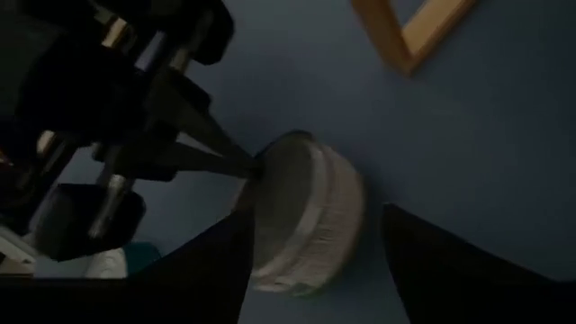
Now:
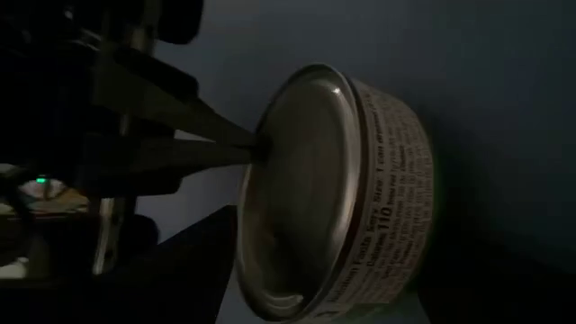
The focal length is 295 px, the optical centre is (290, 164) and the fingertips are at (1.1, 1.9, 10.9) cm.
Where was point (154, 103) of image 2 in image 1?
[187, 120]
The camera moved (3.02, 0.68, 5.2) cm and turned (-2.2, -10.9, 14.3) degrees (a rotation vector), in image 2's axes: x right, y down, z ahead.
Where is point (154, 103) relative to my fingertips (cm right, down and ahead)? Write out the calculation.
In image 1: (187, 120)
Lens distortion: small
With the camera's turn undone = (187, 120) rotated by (2.2, 10.9, -14.3) degrees = (237, 130)
Shift in x = 237 - 154 = 83 px
Pixels from centre = 237 - 290 = -53 px
Depth = (focal length * move right - pixels from centre * move ahead) / shift = (295 * 3.02 - (-53) * 5.2) / 83 = (890.9 - (-275.6)) / 83 = 1166.5 / 83 = 14.1 cm
Right of the camera = (x - centre x) * depth / focal length = (154 - 290) * 14.1 / 295 = -6.5 cm
Down from the camera = (y - centre y) * depth / focal length = (103 - 164) * 14.1 / 295 = -2.9 cm
Offset = (right, down, depth) - fingertips = (-6.5, -2.9, 14.1) - (1.1, 1.9, 10.9) = (-7.6, -4.8, 3.2) cm
Is that point where the fingertips would close? no
